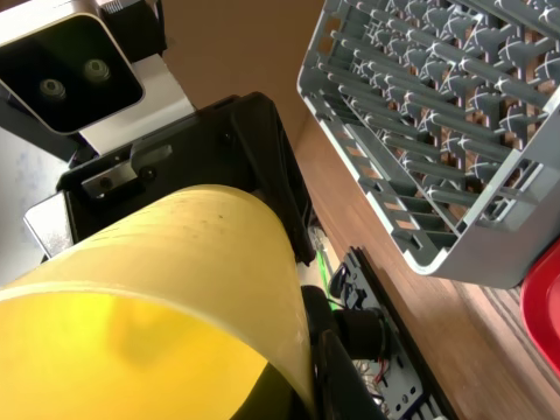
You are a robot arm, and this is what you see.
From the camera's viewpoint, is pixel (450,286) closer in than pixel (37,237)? Nope.
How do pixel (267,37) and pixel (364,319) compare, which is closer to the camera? Pixel (364,319).
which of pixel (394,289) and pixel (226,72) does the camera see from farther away Pixel (226,72).
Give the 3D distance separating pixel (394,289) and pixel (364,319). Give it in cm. Around 6.7 cm.
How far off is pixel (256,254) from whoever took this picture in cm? Around 9.3 cm.
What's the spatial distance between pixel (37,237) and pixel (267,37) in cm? Around 66.2 cm.
